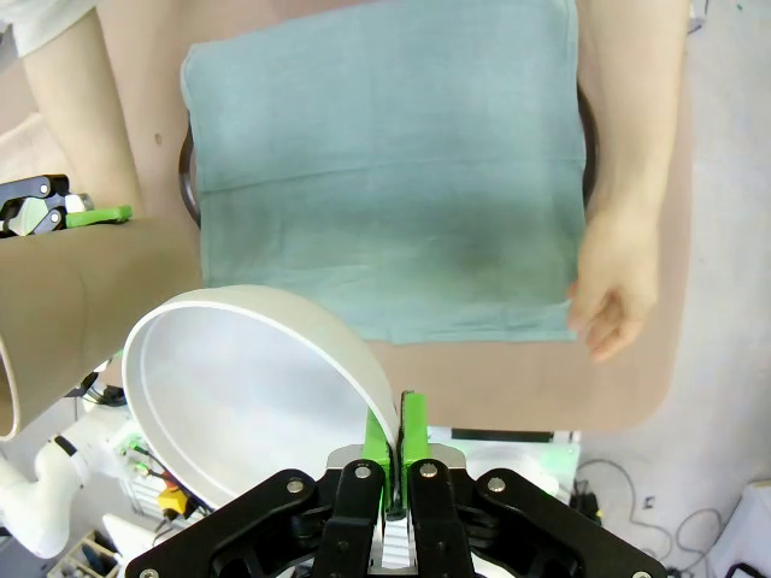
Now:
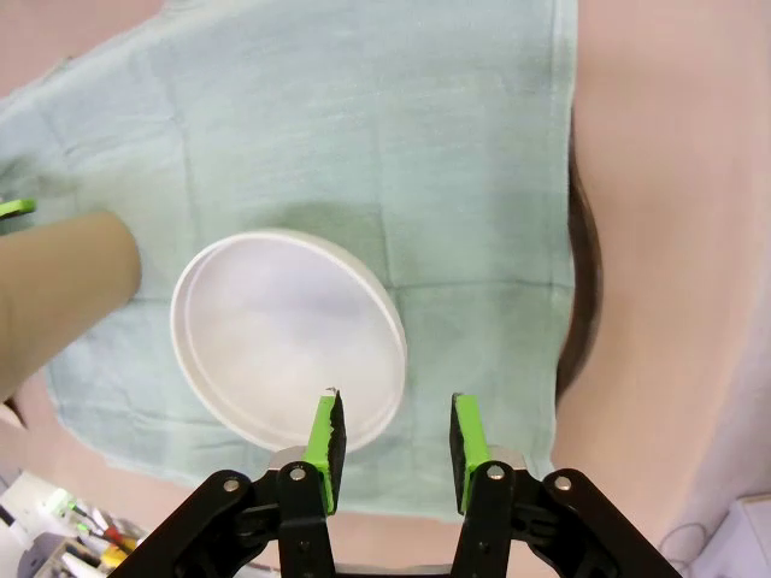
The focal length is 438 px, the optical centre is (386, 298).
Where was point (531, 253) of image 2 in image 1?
[562, 129]
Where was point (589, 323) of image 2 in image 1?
[594, 154]
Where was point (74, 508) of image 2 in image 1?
[135, 448]
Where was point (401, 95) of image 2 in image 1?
[494, 52]
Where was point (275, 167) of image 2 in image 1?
[425, 85]
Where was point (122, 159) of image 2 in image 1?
[318, 79]
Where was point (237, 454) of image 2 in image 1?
[372, 281]
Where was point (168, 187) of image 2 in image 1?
[353, 95]
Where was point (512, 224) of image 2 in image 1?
[551, 115]
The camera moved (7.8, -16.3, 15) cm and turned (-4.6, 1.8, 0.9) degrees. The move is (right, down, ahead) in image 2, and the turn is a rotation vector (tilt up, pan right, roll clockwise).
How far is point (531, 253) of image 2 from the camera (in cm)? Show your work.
In image 1: (562, 129)
Lens distortion: too large to triangulate
Estimated depth: about 19.6 cm
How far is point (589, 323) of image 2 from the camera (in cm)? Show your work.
In image 1: (594, 154)
Lens distortion: too large to triangulate
Estimated depth: about 17.5 cm
